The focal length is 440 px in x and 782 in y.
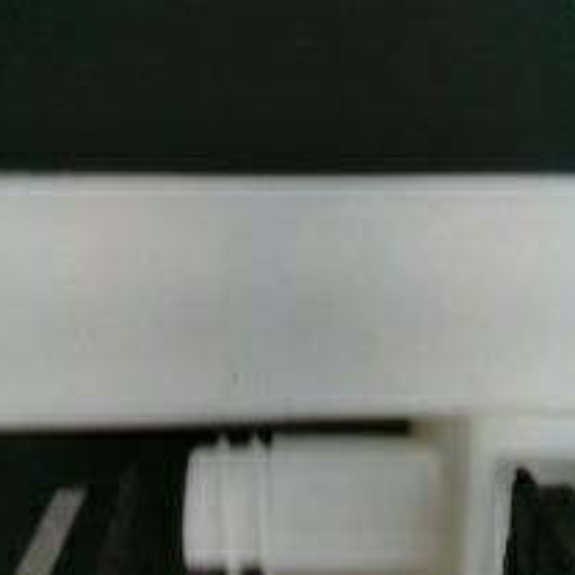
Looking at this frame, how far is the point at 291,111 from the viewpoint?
9.3 cm

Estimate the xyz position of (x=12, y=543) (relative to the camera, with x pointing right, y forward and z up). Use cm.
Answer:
(-6.1, 10.0, -3.2)

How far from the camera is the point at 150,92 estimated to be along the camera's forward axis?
3.62 inches

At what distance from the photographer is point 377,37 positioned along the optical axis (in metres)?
0.093

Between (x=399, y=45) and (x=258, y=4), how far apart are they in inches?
1.20

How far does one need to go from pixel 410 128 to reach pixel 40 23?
78 mm

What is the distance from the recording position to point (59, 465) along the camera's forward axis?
9.6 cm

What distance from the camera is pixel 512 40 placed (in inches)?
3.69

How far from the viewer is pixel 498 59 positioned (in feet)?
0.309

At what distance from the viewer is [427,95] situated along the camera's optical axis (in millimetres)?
94

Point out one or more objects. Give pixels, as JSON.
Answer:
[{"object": "short ribbed peg", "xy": [319, 501]}]

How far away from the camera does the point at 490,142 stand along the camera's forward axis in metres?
0.096

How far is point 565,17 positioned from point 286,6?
0.061m

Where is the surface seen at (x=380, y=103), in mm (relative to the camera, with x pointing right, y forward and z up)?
(20, 94, 22)

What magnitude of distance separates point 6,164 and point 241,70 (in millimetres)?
50
